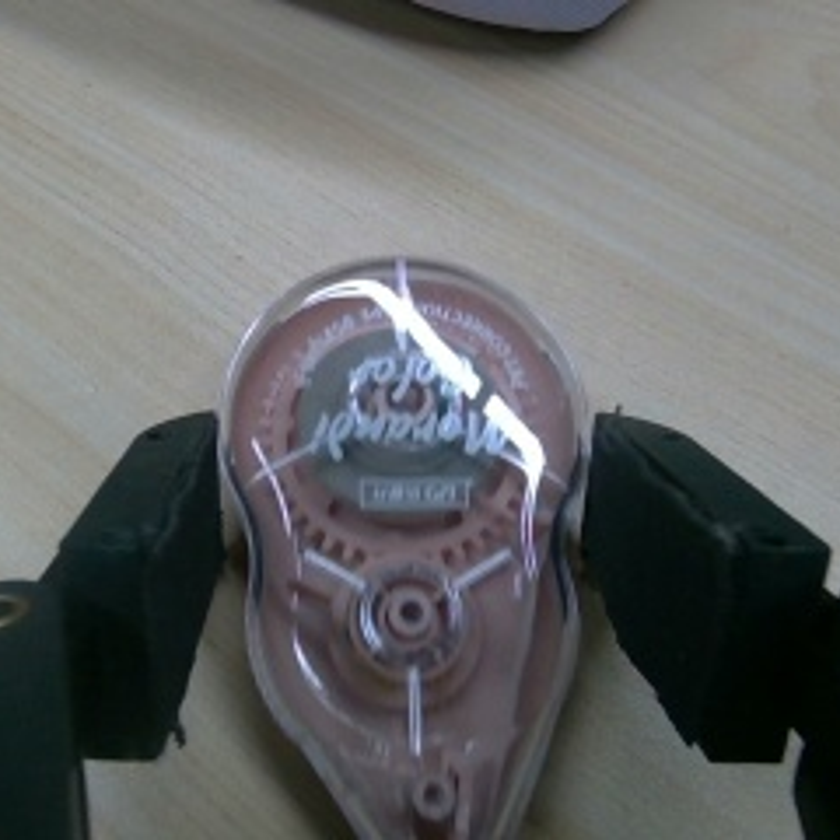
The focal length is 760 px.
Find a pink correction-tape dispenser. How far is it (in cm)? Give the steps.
Position in the image: (404, 449)
Opposite edges: (250, 549), (561, 549)
Apparent span = 561 − 250 = 311 px
Physical span ≈ 3.5 cm
Distance from the camera = focal length × physical span / apparent span = 760 × 3.5 / 311 = 8.6 cm
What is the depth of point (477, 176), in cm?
14.1
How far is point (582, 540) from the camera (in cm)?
9.3
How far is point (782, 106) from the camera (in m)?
0.149
